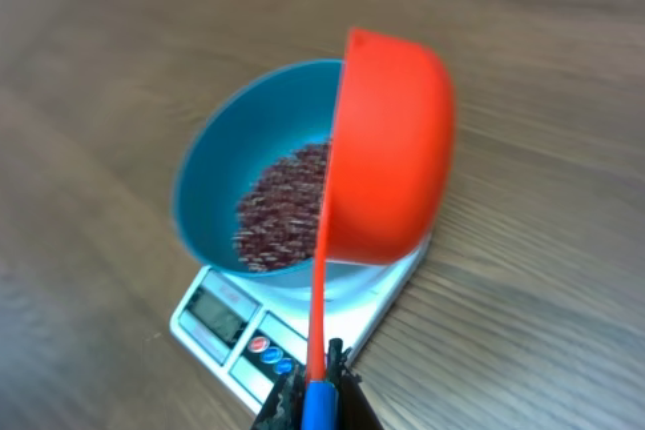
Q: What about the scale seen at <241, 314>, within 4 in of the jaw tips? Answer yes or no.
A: no
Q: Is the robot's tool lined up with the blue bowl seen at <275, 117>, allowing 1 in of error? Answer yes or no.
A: no
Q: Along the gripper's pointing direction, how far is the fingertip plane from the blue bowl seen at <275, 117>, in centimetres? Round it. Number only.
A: 28
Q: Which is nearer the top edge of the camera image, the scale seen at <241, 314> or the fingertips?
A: the scale seen at <241, 314>
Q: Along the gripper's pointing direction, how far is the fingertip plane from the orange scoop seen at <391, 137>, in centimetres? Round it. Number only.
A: 4
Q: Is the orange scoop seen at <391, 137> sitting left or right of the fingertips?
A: right
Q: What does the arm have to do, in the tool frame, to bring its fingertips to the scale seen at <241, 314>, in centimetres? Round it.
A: left by 7 / down by 12 / forward by 21
